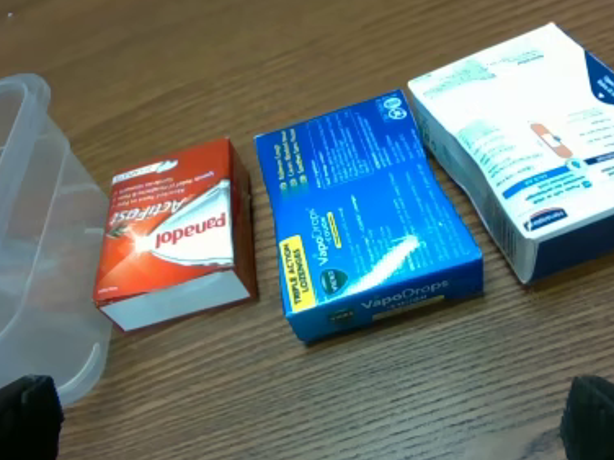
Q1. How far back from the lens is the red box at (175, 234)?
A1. 256mm

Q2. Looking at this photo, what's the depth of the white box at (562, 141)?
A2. 213mm

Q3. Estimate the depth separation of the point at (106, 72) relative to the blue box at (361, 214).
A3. 194mm

